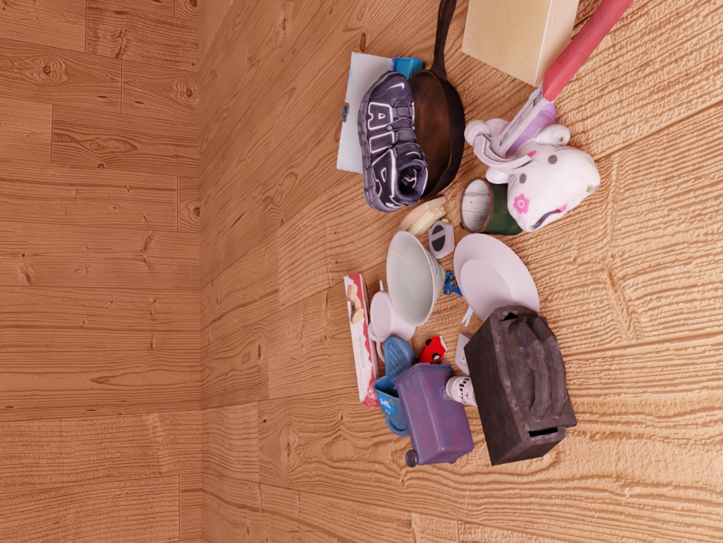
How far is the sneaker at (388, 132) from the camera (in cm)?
120.9
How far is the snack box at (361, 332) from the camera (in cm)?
143.5
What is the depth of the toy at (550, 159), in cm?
95.6
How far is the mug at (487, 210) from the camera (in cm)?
105.8
